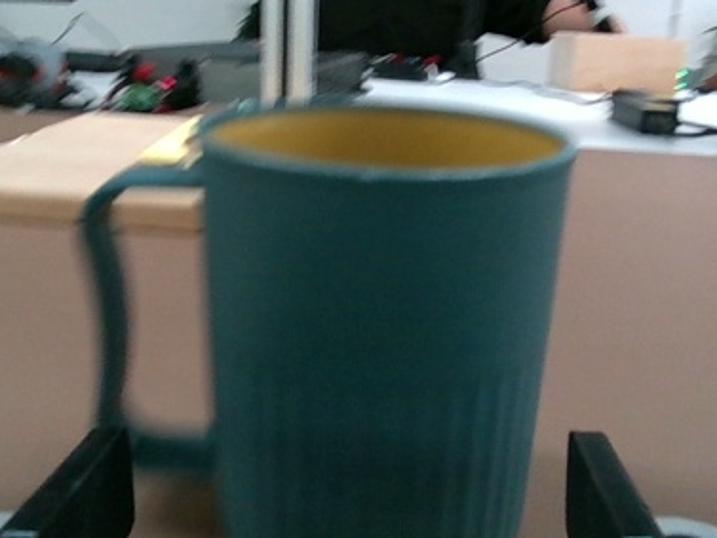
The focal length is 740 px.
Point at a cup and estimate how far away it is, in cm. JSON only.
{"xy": [381, 350], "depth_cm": 13.5}
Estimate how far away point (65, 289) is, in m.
0.306
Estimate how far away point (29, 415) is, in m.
0.216
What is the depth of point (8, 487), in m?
0.185
